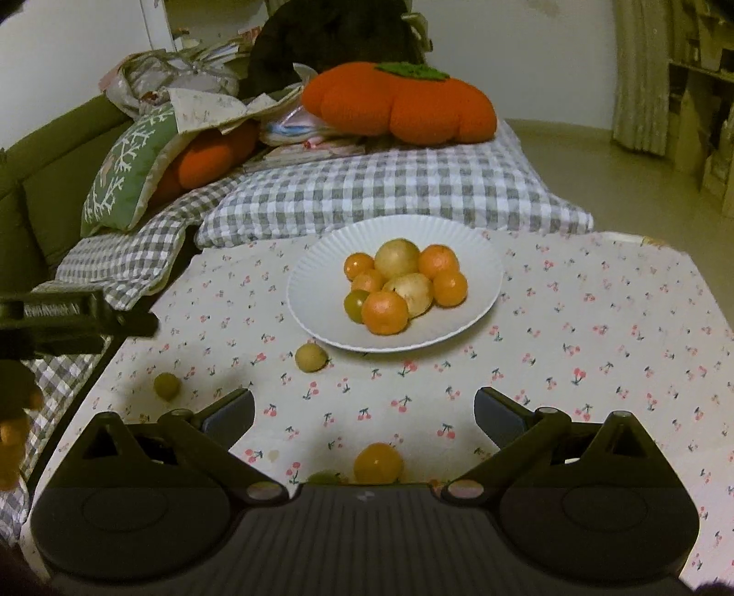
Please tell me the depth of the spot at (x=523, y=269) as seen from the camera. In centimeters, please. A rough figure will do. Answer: 37cm
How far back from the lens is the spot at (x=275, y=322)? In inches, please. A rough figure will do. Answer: 15in
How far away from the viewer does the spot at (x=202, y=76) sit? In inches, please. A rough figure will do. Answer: 33in
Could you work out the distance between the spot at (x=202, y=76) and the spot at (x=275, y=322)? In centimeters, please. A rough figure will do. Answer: 103cm
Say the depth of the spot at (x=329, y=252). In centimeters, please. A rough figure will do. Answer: 39cm
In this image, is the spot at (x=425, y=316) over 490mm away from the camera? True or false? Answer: false
